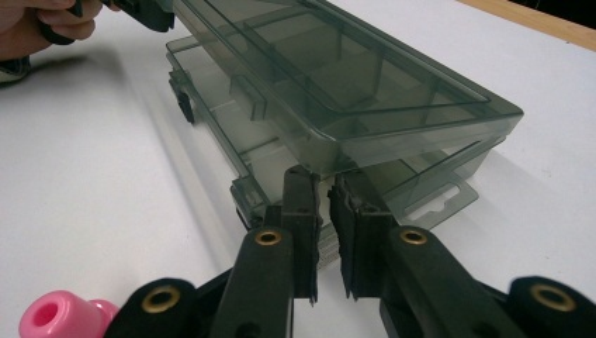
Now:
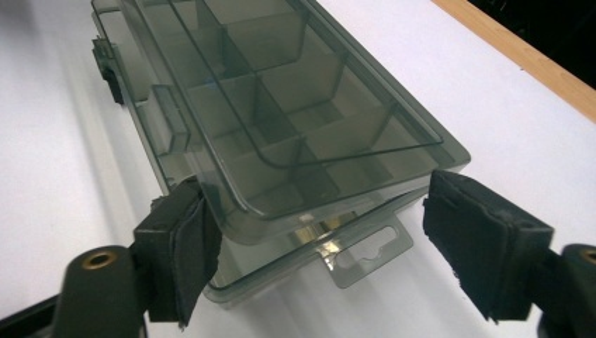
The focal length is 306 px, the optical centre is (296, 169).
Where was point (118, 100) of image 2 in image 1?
[190, 120]
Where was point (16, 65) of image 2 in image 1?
[111, 106]
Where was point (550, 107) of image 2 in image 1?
out of view
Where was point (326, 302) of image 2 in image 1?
hidden
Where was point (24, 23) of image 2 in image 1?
[114, 76]
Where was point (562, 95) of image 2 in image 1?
out of view
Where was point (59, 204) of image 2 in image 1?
[153, 204]
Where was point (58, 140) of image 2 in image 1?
[147, 156]
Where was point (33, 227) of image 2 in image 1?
[135, 223]
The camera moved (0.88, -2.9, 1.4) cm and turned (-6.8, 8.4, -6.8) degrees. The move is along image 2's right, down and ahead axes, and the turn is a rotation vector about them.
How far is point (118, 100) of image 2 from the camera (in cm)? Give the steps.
In image 1: (190, 120)
Lens distortion: small
Corrected for the turn = (190, 120) rotated by (6.8, -8.4, 6.8) degrees = (142, 61)
Shift in y = 61 - 100 = -39 px
Pixels from centre = 61 - 169 = -108 px
Depth = (focal length · move down - pixels from centre · move ahead) / shift = (306 · (-2.9) - (-108) · 1.4) / (-39) = (-887.4 - (-151.2)) / (-39) = -736.2 / (-39) = 18.9 cm
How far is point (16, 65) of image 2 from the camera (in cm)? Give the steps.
In image 1: (111, 106)
Lens distortion: small
Corrected for the turn = (111, 106) rotated by (6.8, -8.4, 6.8) degrees = (47, 30)
Shift in y = 30 - 65 = -35 px
Pixels from centre = 30 - 169 = -139 px
Depth = (focal length · move down - pixels from centre · move ahead) / shift = (306 · (-2.9) - (-139) · 1.4) / (-35) = (-887.4 - (-194.6)) / (-35) = -692.8 / (-35) = 19.8 cm
